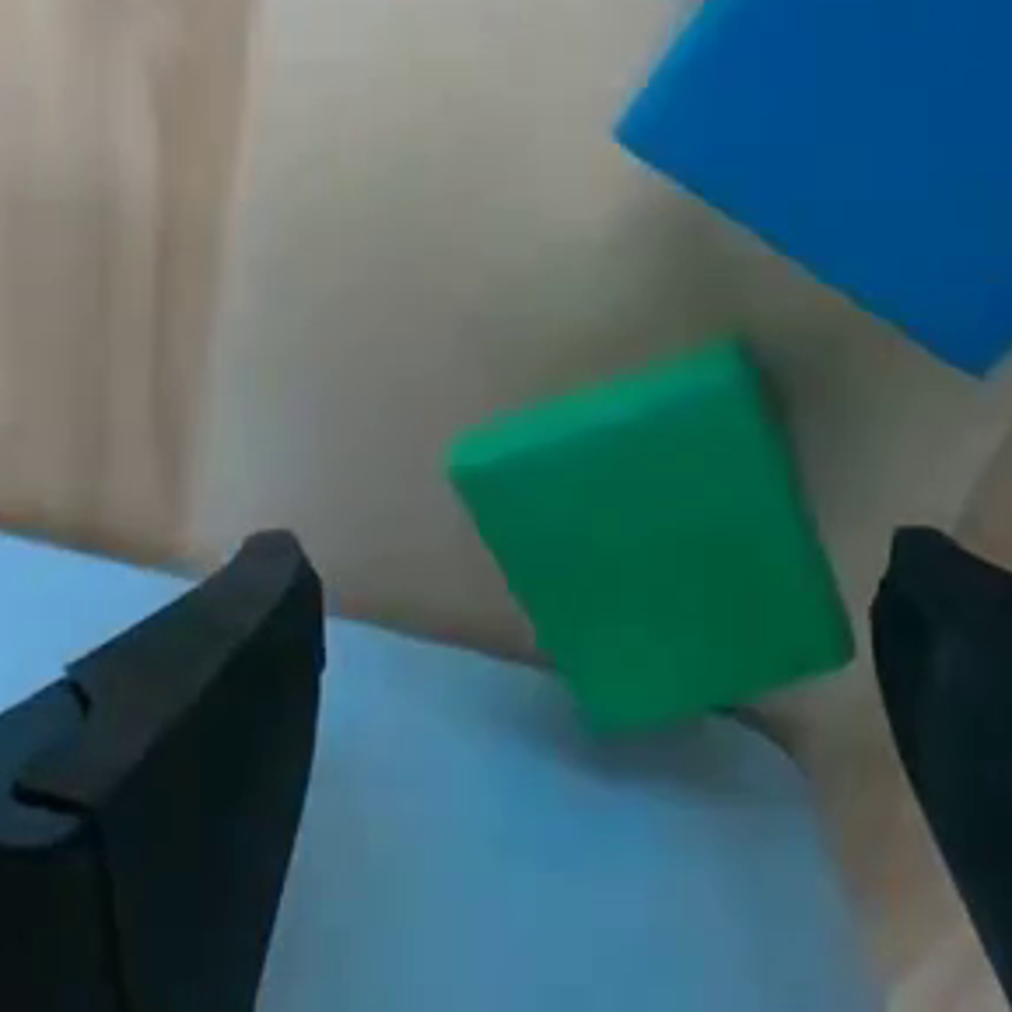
Question: Not the length, the width: how wide is the green block at <625, 484>? Use a full sentence.
Answer: Width-wise, the green block at <625, 484> comes in at 3.0 cm.

Question: Compare the depth of the green block at <625, 484> and the blue block at <926, 99>. Which is farther? Use a full sentence.
Answer: From the camera's viewpoint, the farther of the green block at <625, 484> and the blue block at <926, 99> is the green block.

